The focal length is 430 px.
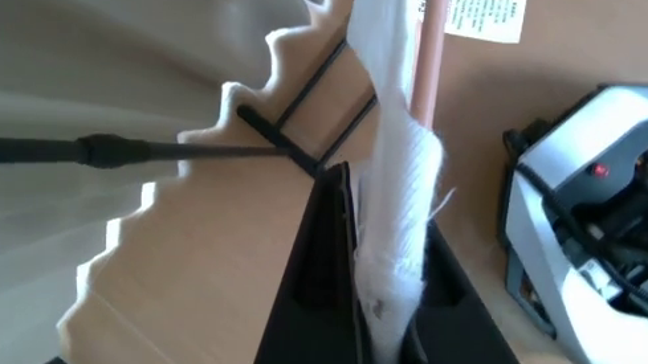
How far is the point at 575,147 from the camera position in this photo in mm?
866

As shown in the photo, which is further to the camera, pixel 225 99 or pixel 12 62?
pixel 225 99

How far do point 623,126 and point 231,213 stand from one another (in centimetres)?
100.0

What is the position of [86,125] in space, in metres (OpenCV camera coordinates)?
(-0.386, -0.093, 0.709)

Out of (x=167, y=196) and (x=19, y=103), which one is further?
(x=167, y=196)

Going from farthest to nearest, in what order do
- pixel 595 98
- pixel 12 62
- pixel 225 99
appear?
pixel 225 99 → pixel 595 98 → pixel 12 62

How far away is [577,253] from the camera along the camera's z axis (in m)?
0.891

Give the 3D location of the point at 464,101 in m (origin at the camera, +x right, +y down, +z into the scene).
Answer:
(0.371, -0.213, 1.143)

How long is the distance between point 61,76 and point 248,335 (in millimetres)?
966

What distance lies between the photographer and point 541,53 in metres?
1.106

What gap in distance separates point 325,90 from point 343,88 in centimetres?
5.2

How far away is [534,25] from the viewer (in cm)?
110.3

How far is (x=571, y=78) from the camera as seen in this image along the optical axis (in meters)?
1.097

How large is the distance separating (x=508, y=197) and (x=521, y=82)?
36.4 centimetres

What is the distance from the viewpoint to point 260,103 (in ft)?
4.082

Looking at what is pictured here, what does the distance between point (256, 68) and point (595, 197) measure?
0.858m

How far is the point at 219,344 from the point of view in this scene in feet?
4.397

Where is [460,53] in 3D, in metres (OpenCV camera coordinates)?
(0.358, -0.336, 1.138)

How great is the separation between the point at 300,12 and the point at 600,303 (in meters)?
0.986

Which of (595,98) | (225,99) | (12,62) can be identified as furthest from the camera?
(225,99)

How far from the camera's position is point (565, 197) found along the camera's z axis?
34.68 inches

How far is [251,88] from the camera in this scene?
1214 mm
